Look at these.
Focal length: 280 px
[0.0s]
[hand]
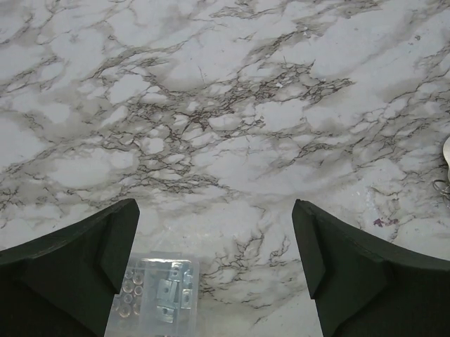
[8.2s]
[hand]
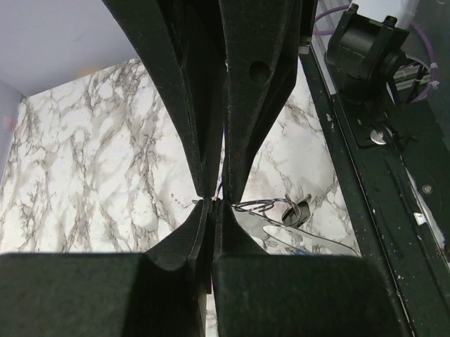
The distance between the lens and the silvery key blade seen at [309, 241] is 39.4cm.
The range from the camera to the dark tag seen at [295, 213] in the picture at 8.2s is 41.3cm.
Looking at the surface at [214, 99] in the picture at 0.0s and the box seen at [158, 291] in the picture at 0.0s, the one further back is the surface at [214, 99] in the picture at 0.0s.
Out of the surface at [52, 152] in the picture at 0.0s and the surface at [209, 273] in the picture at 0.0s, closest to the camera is the surface at [209, 273] in the picture at 0.0s.
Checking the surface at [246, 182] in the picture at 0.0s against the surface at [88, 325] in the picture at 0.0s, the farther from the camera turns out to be the surface at [246, 182] in the picture at 0.0s.
